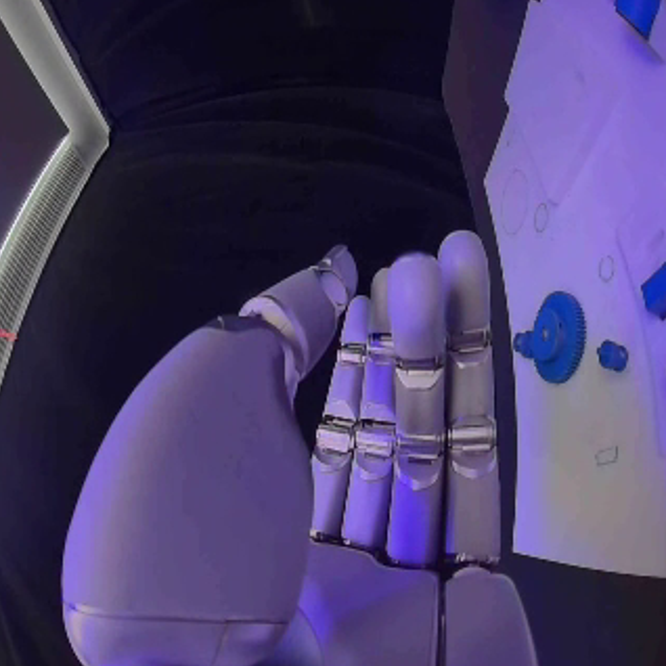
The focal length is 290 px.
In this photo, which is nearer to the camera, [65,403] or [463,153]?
[463,153]

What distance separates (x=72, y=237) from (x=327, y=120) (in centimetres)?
128.1

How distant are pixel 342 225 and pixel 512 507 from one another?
1.979ft

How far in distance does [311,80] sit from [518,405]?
1204 mm

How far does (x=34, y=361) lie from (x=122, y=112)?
4.622 feet

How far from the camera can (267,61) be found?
102.9 cm

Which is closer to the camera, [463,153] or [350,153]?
[463,153]

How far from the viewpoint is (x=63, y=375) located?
0.68m

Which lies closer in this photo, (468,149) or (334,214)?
(468,149)

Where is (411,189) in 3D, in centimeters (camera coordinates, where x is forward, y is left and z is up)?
(71.6, -21.3, 30.4)

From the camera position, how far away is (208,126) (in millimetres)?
1040

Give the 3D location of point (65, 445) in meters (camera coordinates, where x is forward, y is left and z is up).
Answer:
(0.591, 0.824, -0.262)

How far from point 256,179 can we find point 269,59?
60.8 cm

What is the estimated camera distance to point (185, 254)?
0.76m

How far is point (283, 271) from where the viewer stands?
2.224 ft

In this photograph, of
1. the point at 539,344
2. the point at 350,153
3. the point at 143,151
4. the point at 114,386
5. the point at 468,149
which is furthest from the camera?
the point at 143,151

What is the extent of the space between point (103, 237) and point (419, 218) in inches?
46.83

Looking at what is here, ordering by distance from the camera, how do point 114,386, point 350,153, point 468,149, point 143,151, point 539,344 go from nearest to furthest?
point 539,344 < point 468,149 < point 114,386 < point 350,153 < point 143,151

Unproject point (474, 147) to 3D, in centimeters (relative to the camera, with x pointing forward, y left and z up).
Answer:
(42.7, -24.7, 25.5)

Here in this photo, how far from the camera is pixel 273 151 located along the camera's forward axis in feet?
2.83

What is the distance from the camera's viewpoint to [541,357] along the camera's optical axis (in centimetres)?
20.8

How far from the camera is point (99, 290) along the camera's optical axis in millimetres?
796

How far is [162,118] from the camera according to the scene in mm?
1230
